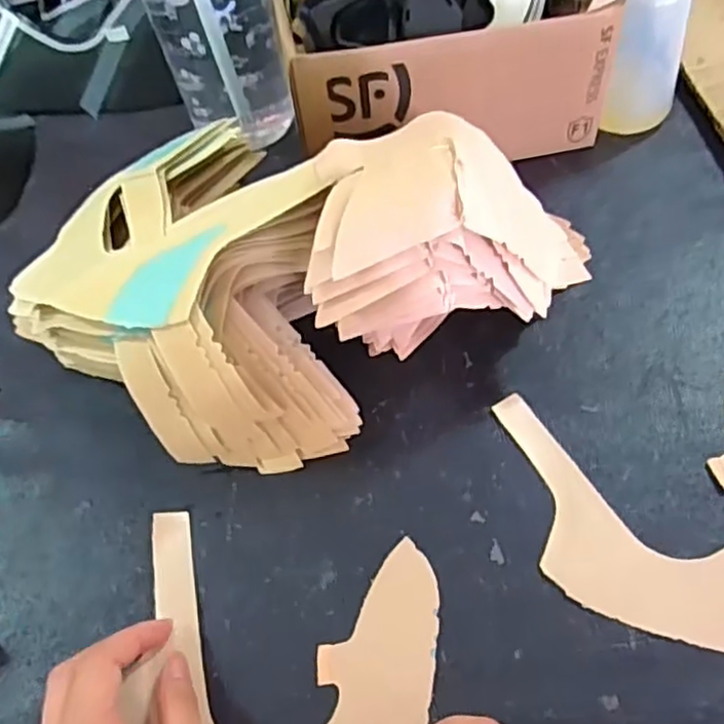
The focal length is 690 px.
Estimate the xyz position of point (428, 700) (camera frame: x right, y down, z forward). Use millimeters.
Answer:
(33, 162, 306)

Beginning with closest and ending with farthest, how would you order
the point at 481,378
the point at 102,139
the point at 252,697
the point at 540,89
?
1. the point at 252,697
2. the point at 481,378
3. the point at 540,89
4. the point at 102,139

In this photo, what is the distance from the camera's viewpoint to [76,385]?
1.440ft

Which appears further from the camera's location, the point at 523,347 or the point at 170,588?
the point at 523,347

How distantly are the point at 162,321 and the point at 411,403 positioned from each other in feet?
0.47

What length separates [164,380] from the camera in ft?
1.18

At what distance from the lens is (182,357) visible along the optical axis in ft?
1.14

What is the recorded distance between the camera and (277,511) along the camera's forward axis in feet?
1.23

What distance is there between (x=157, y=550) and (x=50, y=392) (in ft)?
0.46

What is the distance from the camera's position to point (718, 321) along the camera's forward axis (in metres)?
0.41

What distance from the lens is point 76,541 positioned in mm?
380

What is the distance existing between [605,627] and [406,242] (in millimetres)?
209

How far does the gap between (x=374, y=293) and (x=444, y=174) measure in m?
0.07

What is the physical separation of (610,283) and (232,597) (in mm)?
296

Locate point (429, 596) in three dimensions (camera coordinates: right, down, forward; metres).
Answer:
(0.036, 0.121, 0.335)

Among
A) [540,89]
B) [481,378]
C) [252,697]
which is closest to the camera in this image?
[252,697]

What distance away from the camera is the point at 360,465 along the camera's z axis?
1.253 feet

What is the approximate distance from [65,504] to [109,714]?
150 millimetres

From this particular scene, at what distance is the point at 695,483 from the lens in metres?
0.35

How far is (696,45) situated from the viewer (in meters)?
0.54

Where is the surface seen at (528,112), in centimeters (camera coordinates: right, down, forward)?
(11.3, -16.0, 47.0)

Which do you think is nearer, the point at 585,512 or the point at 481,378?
the point at 585,512

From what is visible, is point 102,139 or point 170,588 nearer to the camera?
point 170,588
